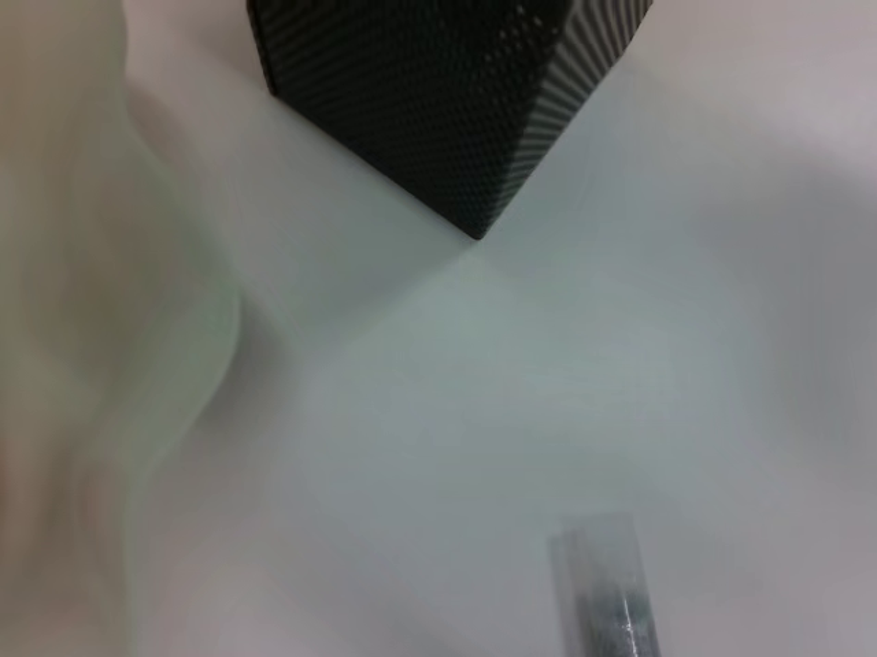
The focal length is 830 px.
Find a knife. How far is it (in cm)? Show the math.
Pixel: (603, 596)
Endpoints: (555, 598), (645, 582)
Size in pixels = sqrt((645 - 555)^2 + (598 - 582)^2) = 91 px
Actual size: about 2.3 cm
Depth = focal length * actual size / size in pixels = 830 * 2.3 / 91 = 21.0 cm
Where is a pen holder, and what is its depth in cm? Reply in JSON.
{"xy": [451, 95], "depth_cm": 17.1}
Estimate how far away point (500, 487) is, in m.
0.212
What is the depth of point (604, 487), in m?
0.213
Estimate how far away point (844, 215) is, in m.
0.233
